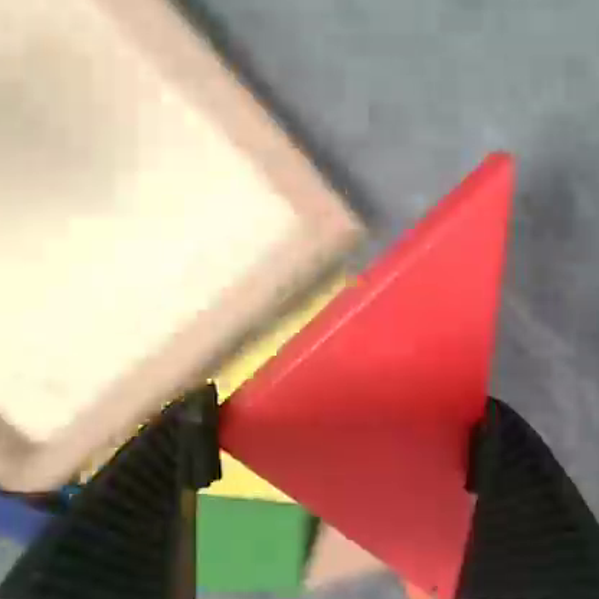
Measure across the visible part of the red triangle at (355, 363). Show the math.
True size ~ 3.9 cm
Endpoints: (280, 354), (487, 380)
Apparent size = sqrt((487 - 280)**2 + (380 - 354)**2) = 209 px
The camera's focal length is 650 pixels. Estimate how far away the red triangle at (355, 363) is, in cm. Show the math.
Depth = focal length * true size / apparent size = 650 * 3.9 / 209 = 12.1 cm
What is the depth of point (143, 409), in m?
0.176
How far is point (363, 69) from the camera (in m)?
0.152
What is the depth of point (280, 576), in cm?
19.7
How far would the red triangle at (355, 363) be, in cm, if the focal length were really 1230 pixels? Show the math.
Depth = focal length * true size / apparent size = 1230 * 3.9 / 209 = 23.0 cm
